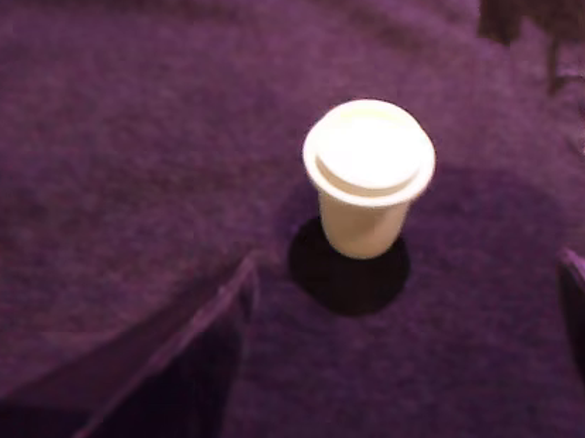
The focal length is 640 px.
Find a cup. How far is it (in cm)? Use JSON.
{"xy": [366, 150], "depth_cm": 17.5}
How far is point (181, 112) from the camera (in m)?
0.230
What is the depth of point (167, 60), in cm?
24.6
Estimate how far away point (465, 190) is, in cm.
22.0
